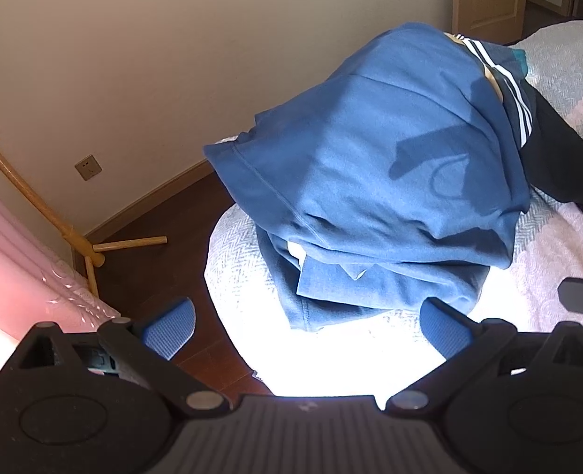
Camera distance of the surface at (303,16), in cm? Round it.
approximately 128 centimetres
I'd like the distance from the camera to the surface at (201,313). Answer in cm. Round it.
approximately 119 centimetres
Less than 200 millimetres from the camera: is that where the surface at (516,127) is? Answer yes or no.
no
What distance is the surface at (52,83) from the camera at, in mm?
approximately 951 millimetres
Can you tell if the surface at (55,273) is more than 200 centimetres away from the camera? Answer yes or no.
no
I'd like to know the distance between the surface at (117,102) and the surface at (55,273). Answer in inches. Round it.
approximately 27 inches
